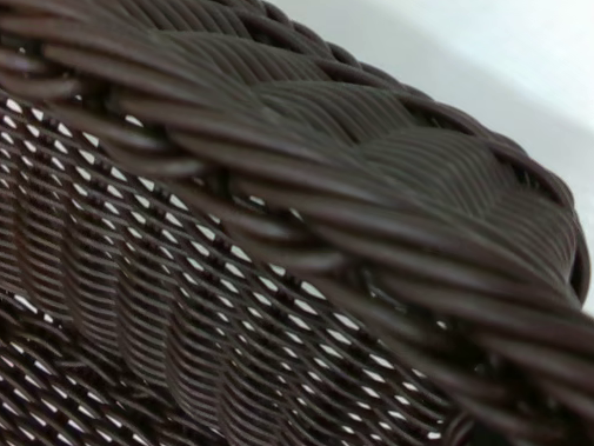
In this image, the depth of point (559,41) is roughly 30.2 cm.
The distance from the camera to point (513,53) is 31.1 cm.
Seen from the camera, point (532,45) lies at a depth of 30.7 cm.
